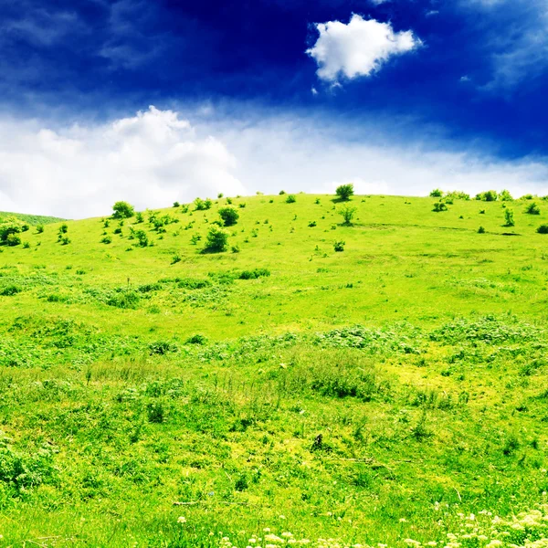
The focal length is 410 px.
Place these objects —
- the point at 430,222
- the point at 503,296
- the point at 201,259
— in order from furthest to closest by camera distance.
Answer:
the point at 430,222
the point at 201,259
the point at 503,296

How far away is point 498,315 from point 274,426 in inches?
775

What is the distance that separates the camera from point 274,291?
3812 centimetres

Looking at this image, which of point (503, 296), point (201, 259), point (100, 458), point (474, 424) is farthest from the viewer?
point (201, 259)

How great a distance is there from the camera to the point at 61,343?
25625 mm

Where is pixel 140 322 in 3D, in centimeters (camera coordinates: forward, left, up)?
(3150, 1030, -376)

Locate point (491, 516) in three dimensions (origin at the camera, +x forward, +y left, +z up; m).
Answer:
(9.12, -4.86, -5.41)

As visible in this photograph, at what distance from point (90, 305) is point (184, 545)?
1221 inches

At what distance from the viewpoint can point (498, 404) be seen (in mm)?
16031

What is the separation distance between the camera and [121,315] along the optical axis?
32844 millimetres

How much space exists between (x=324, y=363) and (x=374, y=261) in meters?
30.5

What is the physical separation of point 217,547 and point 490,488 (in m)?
7.72

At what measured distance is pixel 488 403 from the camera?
1622 centimetres

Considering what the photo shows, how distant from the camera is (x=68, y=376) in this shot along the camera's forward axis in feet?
61.6

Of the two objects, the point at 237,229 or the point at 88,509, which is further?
the point at 237,229

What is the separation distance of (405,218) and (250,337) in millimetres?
50095

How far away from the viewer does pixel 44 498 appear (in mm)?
9594

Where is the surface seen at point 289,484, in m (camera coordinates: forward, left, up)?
(11.19, -0.41, -5.76)

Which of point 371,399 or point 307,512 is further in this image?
point 371,399

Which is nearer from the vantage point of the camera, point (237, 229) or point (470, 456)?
point (470, 456)

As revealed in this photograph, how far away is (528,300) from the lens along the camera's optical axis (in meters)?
30.1

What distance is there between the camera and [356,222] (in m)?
68.0

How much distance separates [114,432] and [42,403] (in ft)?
12.7
